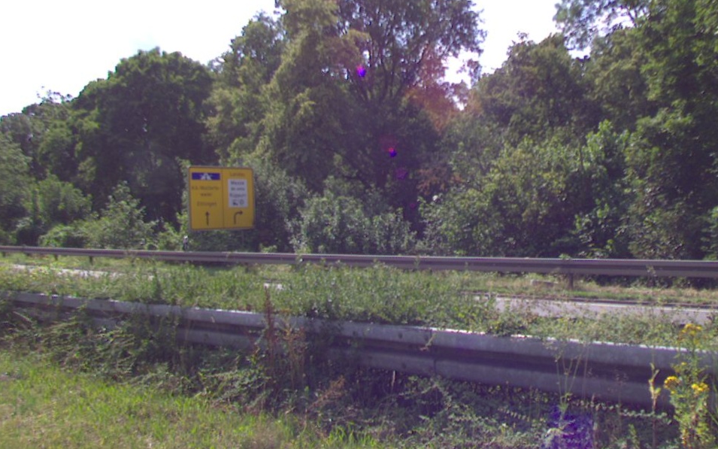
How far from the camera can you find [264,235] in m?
28.8

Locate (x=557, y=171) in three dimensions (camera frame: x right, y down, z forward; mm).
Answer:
(6022, -1580, 22278)

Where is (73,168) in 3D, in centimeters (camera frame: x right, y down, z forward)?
(-2924, -566, 8000)

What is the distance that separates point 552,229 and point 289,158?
50.3ft

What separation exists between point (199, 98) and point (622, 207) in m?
52.8

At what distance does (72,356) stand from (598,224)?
16.1 meters

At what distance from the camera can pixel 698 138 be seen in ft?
52.4

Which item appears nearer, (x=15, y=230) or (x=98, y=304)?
(x=98, y=304)

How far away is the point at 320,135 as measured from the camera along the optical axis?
3298 cm

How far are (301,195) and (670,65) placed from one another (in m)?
16.2

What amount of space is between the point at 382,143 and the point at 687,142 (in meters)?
20.9

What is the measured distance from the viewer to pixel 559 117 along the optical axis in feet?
136

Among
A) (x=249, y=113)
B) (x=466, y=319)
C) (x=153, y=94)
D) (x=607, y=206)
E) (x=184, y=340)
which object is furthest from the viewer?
(x=153, y=94)

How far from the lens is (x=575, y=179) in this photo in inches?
814

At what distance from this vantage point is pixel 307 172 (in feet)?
111

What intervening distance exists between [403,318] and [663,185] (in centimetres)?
1392

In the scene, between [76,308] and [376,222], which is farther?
[376,222]

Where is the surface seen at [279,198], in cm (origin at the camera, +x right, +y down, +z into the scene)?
(-320, -105, 3083)

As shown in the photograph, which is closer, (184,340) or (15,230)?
(184,340)

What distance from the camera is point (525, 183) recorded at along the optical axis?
22.4 m

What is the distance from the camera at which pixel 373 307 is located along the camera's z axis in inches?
194

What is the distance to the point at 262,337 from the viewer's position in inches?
227

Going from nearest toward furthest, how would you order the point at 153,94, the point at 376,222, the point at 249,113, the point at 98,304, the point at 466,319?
the point at 466,319 < the point at 98,304 < the point at 376,222 < the point at 249,113 < the point at 153,94
